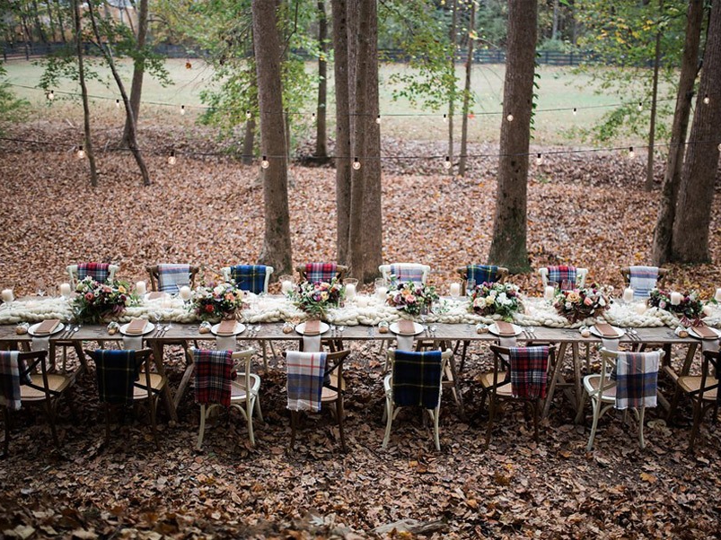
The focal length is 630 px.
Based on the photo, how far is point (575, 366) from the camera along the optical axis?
6155 mm

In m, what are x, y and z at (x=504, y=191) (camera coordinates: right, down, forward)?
(2.19, -1.20, 9.63)

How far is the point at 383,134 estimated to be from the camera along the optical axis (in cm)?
2029

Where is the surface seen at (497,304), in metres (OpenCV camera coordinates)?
(1.36, 0.34, 6.26)

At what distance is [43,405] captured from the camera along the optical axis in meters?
5.93

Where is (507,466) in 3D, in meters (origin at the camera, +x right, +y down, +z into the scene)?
(1.23, 1.65, 5.28)

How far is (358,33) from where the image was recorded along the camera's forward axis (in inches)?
326

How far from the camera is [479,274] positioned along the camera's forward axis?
7437 mm

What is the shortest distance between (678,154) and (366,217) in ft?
16.7

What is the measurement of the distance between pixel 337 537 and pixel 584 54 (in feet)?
90.8

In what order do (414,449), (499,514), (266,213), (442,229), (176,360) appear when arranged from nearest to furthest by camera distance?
(499,514)
(414,449)
(176,360)
(266,213)
(442,229)

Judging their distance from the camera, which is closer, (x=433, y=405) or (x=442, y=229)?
(x=433, y=405)

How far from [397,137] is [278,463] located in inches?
619

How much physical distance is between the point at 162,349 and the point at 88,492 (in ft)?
5.25

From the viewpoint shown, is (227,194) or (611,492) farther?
(227,194)

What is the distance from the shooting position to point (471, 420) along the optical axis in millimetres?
6037

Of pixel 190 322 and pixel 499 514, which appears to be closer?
pixel 499 514

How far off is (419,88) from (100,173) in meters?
9.19

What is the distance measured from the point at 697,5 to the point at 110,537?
34.0 ft

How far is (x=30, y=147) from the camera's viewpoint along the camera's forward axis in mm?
18359

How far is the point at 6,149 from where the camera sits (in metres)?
18.0

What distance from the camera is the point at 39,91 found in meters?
24.1

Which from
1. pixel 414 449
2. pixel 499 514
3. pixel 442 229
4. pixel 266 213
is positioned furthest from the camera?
pixel 442 229
